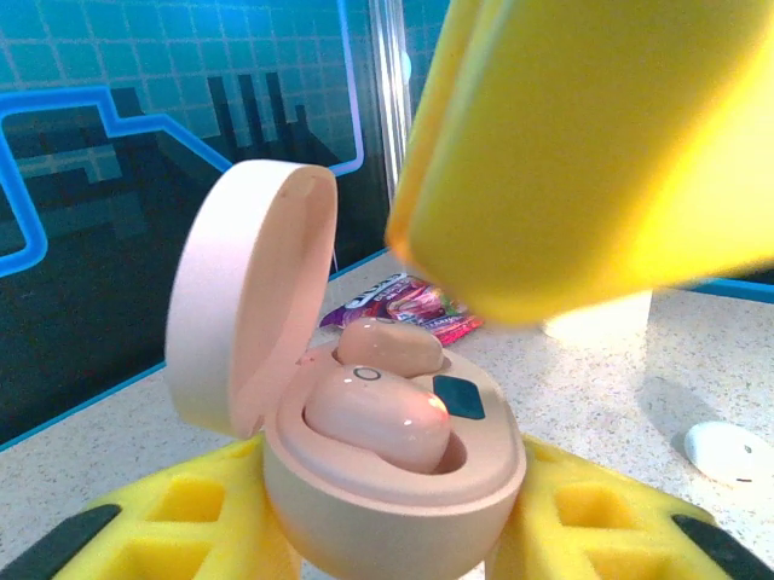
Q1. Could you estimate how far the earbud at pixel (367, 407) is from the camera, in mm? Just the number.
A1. 63

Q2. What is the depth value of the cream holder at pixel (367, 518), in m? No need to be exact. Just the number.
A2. 0.05

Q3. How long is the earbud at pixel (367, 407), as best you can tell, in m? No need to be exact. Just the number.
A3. 0.02

